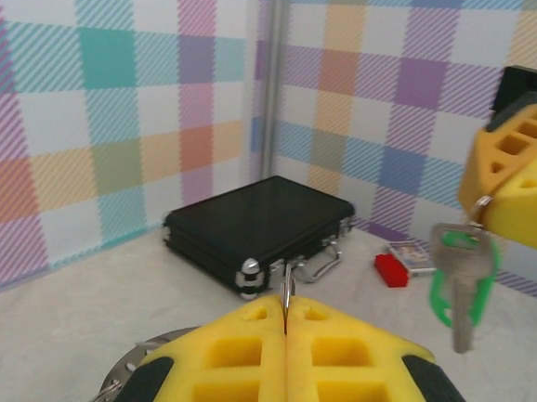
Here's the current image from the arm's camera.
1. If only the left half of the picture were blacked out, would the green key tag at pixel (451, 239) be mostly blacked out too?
no
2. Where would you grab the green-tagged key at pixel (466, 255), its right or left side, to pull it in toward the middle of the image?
left
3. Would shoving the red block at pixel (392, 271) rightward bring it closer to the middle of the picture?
no
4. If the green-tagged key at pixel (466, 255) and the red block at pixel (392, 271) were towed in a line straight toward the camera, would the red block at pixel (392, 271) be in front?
no
